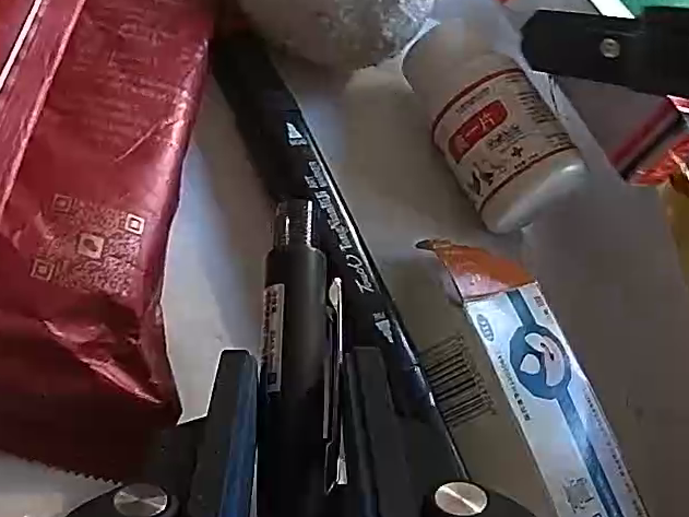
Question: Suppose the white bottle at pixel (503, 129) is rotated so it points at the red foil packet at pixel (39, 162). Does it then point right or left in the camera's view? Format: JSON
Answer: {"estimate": "left"}

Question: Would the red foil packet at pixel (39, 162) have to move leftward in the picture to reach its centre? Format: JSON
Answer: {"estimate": "no"}

